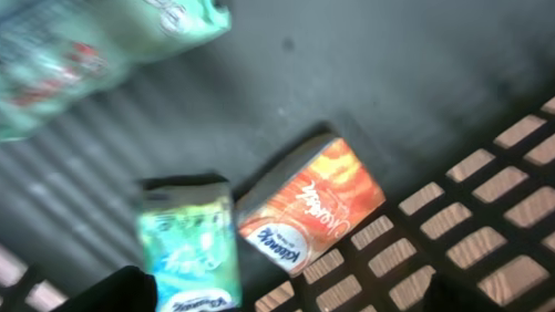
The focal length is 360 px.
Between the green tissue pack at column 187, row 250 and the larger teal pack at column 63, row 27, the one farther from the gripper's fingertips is the larger teal pack.
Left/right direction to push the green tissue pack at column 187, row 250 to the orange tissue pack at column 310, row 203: right.
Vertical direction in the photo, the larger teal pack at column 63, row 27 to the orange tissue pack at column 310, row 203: down.
